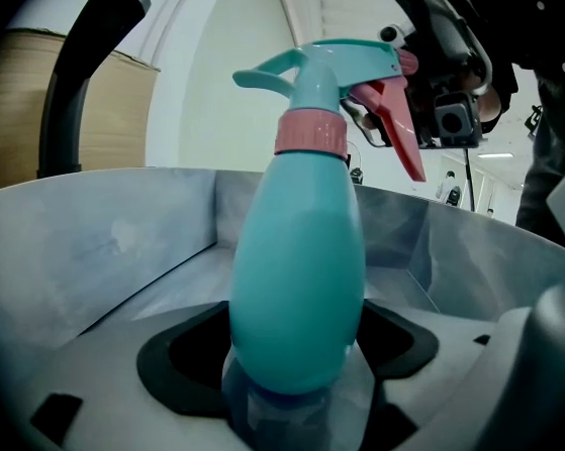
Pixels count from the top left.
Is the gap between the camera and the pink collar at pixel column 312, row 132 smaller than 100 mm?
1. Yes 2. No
1. Yes

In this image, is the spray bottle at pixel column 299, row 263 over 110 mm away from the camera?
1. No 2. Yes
1. No

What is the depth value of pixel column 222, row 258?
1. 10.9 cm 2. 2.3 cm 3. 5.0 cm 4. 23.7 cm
4. 23.7 cm

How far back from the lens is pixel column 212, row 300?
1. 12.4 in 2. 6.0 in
2. 6.0 in

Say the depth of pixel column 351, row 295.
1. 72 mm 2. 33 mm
1. 72 mm

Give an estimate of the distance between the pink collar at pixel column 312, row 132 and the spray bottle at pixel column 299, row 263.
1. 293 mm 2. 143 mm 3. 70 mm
3. 70 mm

